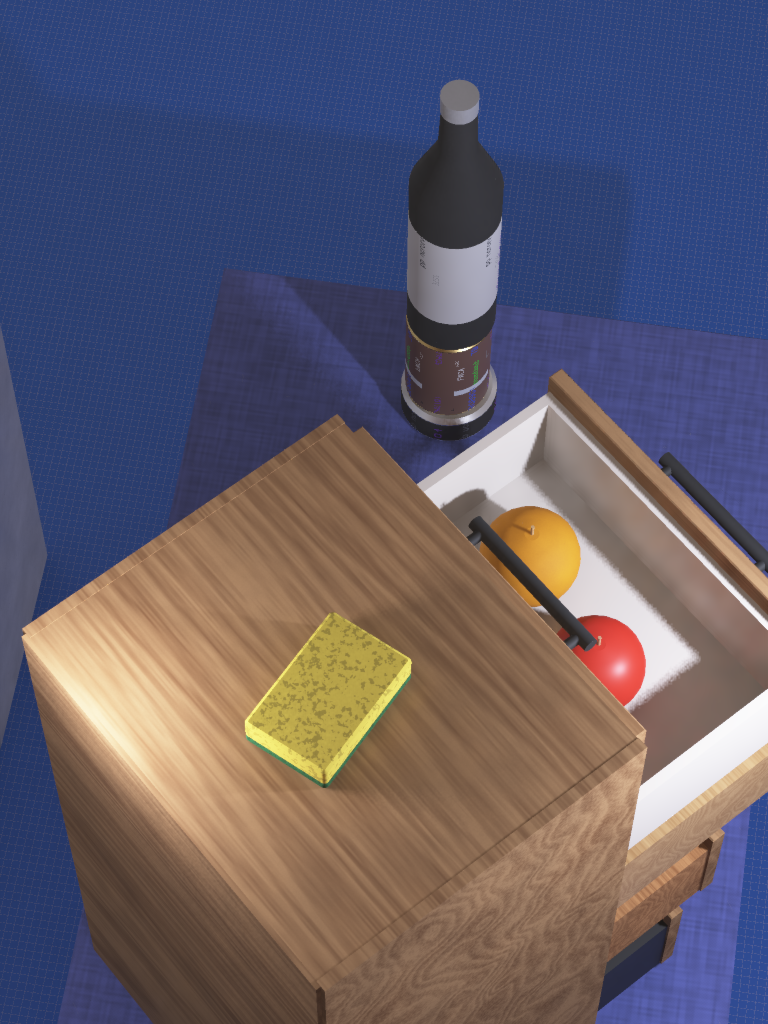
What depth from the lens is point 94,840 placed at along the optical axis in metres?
2.097

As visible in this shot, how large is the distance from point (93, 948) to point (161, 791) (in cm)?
57.5

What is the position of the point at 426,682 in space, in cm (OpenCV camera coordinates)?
(2.7, 10.9, 187.9)

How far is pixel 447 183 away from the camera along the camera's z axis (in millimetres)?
2307

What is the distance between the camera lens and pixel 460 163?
7.529ft

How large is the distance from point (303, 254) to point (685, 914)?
1.304 meters

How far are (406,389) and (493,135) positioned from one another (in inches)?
40.80

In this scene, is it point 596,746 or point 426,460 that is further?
point 426,460

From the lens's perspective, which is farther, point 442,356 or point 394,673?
point 442,356

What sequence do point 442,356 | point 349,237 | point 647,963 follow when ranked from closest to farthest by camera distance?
point 647,963 < point 442,356 < point 349,237

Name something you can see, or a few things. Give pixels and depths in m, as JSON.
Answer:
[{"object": "sponge", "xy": [328, 699], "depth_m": 1.846}]

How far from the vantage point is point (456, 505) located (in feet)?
7.103

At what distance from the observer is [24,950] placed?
3054 mm

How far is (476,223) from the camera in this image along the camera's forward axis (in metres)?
2.334

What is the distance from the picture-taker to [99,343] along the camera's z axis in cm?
342.1

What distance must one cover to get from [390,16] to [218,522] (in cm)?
183.6

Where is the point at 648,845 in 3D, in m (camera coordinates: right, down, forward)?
(0.188, 0.237, 2.091)

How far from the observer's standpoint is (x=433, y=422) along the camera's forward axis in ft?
8.489
